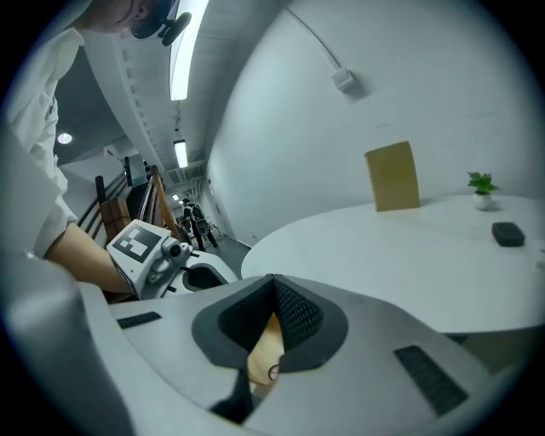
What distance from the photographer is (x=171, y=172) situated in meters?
3.04

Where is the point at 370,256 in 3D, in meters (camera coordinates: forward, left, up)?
(0.235, -0.207, -0.094)

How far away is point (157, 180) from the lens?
2190 millimetres

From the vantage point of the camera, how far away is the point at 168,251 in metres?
0.14

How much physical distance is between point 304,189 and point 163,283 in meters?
0.87

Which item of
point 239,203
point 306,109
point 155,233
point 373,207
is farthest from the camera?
point 239,203

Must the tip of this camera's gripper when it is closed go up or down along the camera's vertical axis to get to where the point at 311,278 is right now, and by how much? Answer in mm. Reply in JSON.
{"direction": "down", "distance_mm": 85}

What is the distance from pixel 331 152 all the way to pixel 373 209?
0.36 meters

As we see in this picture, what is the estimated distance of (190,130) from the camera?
2.02m

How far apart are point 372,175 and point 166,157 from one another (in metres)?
3.94

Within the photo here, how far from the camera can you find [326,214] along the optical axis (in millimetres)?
645

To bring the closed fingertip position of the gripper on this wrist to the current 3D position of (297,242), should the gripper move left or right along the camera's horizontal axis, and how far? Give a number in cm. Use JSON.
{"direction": "right", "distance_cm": 8.8}

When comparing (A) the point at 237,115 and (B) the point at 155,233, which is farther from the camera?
(A) the point at 237,115

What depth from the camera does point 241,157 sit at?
1.45 meters

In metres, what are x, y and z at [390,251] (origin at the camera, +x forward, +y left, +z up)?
(0.217, -0.249, -0.082)

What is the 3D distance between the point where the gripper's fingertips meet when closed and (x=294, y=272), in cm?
21.4

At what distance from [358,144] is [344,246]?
1.621ft

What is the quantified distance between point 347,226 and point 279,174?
74.6cm

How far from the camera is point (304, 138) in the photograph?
0.72m

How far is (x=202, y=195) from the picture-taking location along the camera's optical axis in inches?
189.50

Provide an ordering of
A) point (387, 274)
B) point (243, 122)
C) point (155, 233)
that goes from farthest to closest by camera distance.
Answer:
1. point (243, 122)
2. point (387, 274)
3. point (155, 233)

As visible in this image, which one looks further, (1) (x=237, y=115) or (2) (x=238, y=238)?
(2) (x=238, y=238)

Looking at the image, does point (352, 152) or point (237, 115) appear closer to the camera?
point (352, 152)

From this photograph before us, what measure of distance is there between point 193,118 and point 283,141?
208.7cm

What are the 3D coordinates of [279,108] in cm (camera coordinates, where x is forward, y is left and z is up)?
(75.2, -3.3, 73.7)

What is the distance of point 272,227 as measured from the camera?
1.47m

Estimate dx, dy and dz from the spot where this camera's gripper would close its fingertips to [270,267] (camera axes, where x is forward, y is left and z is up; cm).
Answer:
(24.1, 0.6, -10.0)
